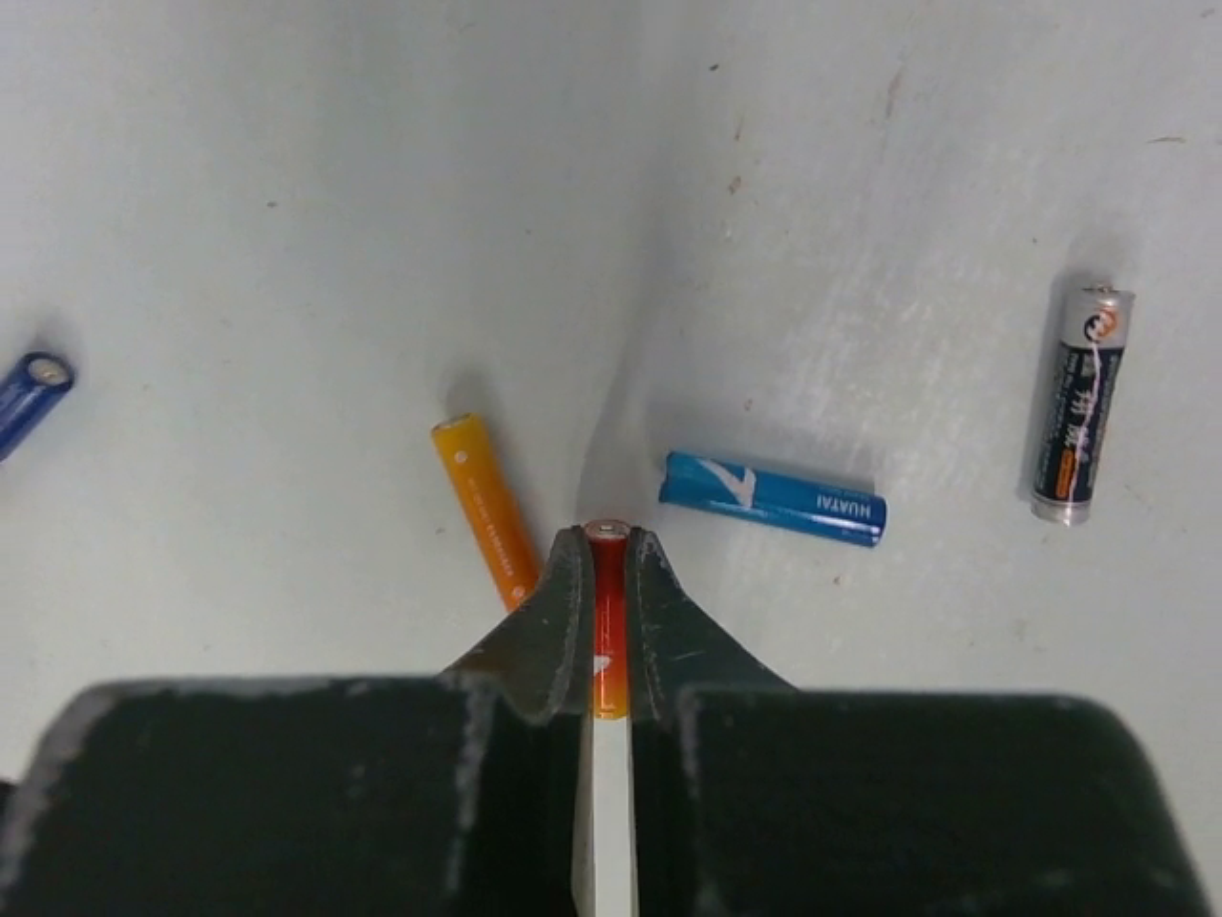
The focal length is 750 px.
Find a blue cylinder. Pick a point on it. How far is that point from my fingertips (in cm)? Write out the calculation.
Where the fingertips would meet: pixel (613, 547), depth ≈ 14.9 cm
Blue cylinder: pixel (728, 488), depth ≈ 14.1 cm
Ahead = object depth - fingertip depth = 14.1 - 14.9 = -0.8 cm
Right of the fingertips ≈ 2.2 cm
Down from the fingertips ≈ -1.2 cm
Total distance = sqrt(ahead^2 + right^2 + down^2) = sqrt((-0.8)^2 + 2.2^2 + (-1.2)^2) = 2.6 cm
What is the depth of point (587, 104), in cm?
12.9
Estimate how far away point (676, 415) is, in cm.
14.6
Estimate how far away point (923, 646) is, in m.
0.158
